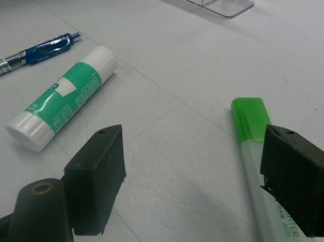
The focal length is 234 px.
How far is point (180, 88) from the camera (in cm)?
20.1
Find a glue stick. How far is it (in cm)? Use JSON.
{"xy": [60, 98], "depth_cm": 16.0}
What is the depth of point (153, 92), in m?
0.20
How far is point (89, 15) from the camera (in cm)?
28.1
